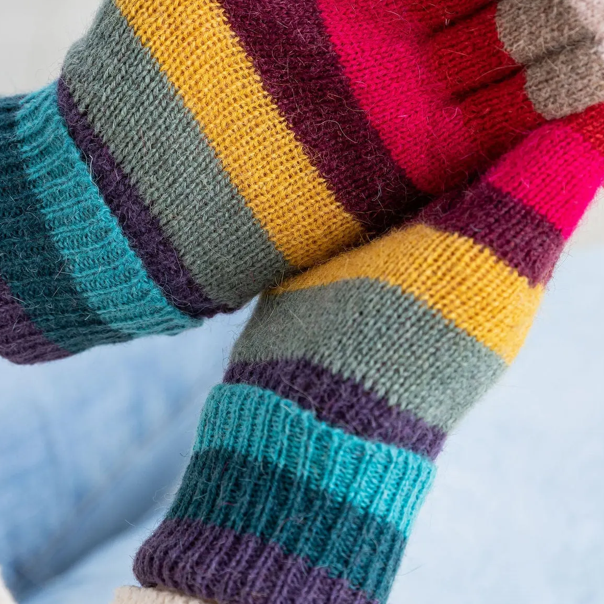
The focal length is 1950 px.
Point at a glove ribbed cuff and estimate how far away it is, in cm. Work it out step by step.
Position in the image: (288, 519)
Opposite edges: (183, 481), (399, 562)
Size in the image = √((399 - 183)² + (562 - 481)²) = 231 px
Physical size ≈ 7.1 cm
Distance from the camera = focal length × physical size / size in the image = 1950 × 7.1 / 231 = 59.9 cm
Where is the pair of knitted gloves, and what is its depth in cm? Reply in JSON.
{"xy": [314, 182], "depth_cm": 64.3}
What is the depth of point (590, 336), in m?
0.787
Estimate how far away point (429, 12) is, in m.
0.643
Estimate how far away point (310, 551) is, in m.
0.595
